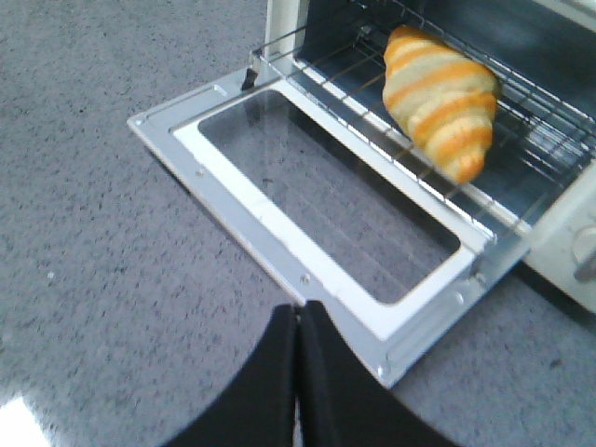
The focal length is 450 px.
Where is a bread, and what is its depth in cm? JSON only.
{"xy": [440, 93], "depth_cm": 32.1}
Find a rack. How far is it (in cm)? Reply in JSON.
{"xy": [331, 56], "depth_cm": 45.7}
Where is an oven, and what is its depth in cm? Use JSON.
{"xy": [289, 146], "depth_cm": 41.7}
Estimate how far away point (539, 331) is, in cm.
33.6
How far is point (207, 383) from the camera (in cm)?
28.1
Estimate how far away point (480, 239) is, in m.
0.335
